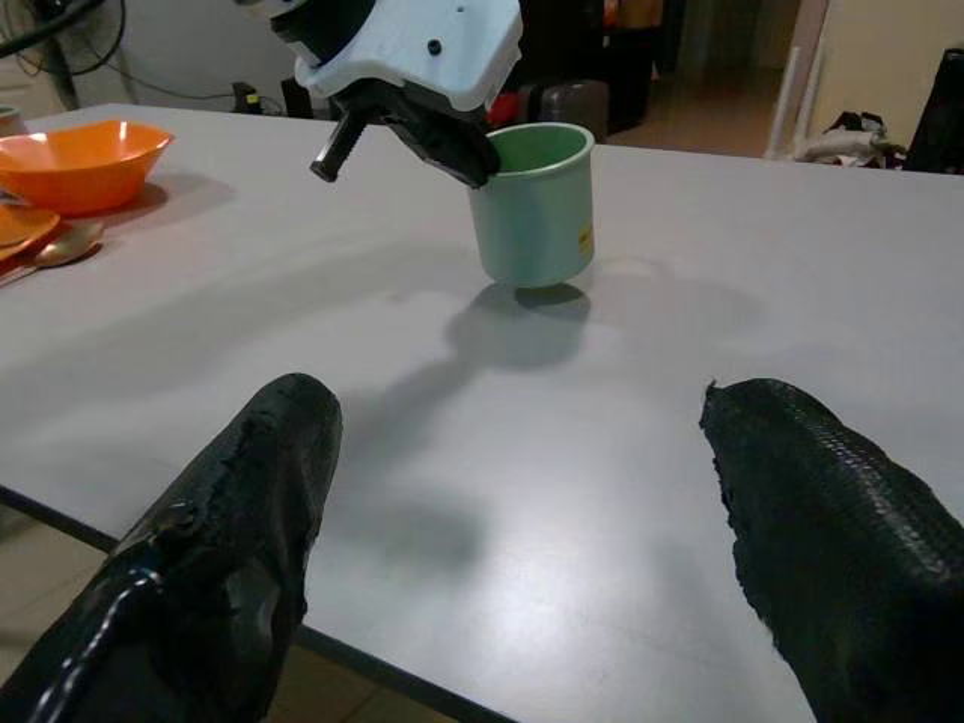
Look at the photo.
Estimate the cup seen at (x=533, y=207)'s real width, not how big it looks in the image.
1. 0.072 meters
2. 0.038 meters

1

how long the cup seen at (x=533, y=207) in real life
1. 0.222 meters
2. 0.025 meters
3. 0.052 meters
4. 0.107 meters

4

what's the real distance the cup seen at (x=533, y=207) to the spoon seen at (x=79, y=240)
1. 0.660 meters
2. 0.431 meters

2

